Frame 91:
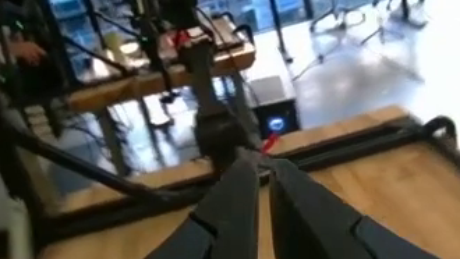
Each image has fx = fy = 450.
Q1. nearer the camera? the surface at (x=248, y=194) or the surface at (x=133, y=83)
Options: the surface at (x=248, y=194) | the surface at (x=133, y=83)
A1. the surface at (x=248, y=194)

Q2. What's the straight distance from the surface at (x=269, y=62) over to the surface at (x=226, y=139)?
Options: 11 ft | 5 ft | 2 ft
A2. 11 ft

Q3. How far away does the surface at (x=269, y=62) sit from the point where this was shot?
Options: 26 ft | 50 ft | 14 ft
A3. 14 ft

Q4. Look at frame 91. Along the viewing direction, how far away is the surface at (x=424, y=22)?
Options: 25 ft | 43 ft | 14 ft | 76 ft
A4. 14 ft

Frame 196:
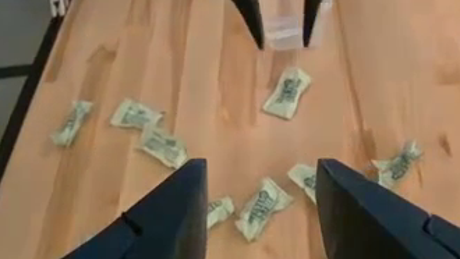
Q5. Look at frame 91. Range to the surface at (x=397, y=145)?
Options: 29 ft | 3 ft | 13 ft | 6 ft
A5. 3 ft

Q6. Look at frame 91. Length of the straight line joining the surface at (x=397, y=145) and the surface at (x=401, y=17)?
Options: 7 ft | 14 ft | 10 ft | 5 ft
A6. 14 ft

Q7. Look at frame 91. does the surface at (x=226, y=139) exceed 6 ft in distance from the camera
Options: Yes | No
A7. No

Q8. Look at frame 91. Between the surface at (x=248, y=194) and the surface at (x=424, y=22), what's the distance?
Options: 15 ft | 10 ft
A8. 15 ft

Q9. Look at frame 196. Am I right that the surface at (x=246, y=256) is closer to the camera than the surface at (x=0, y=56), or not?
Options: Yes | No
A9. Yes

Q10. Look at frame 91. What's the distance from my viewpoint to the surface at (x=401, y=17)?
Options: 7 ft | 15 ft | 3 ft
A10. 15 ft

